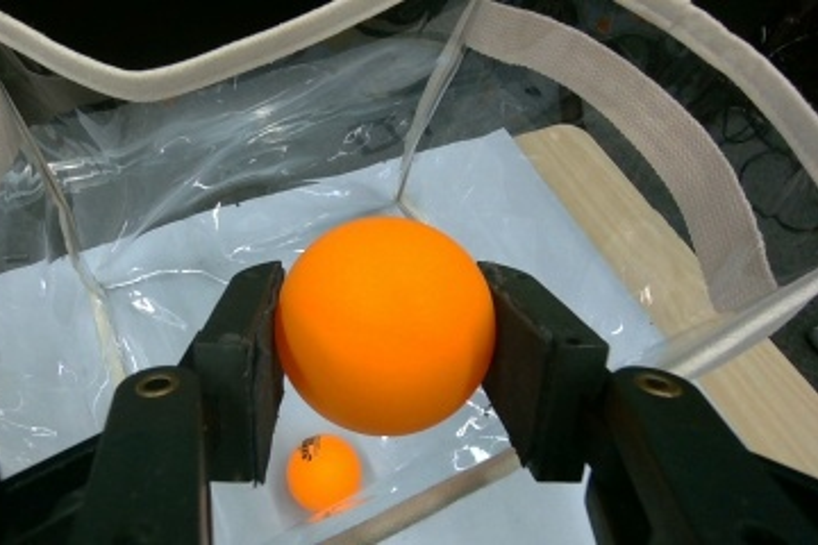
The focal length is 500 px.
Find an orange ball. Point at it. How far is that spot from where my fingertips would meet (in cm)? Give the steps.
Where the fingertips would meet: at (376, 300), depth ≈ 11.2 cm
Orange ball: at (323, 473), depth ≈ 25.3 cm
Ahead = object depth - fingertip depth = 25.3 - 11.2 = 14.1 cm
Right of the fingertips ≈ -1.6 cm
Down from the fingertips ≈ 9.7 cm
Straight-line distance = √(ahead² + right² + down²) = √(14.1² + (-1.6)² + 9.7²) = 17.2 cm
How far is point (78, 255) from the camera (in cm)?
29.3
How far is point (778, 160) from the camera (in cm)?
17.2
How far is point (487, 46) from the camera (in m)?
0.240
